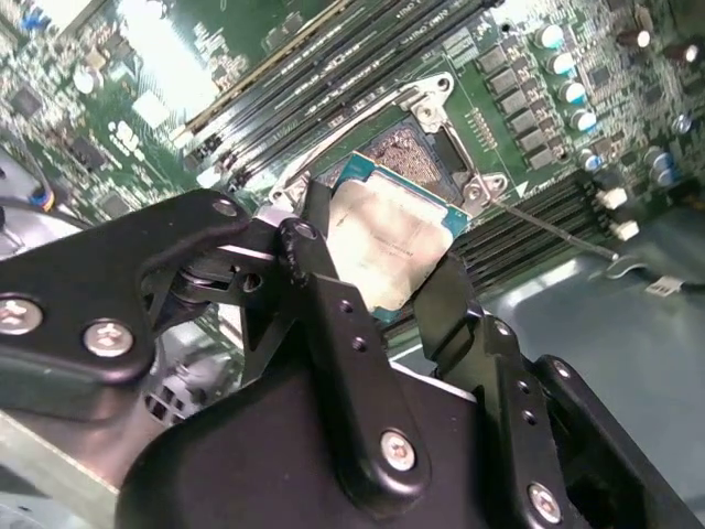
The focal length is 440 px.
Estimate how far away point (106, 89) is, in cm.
19.6
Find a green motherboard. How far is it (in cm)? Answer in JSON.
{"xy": [530, 133], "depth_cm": 19.8}
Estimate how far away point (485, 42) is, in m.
0.184
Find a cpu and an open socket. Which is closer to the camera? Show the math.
Cpu: pixel (391, 238), depth ≈ 14.8 cm
Open socket: pixel (409, 149), depth ≈ 20.5 cm
Compare the depths: 14.8 < 20.5
Answer: cpu
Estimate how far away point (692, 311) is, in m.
0.182
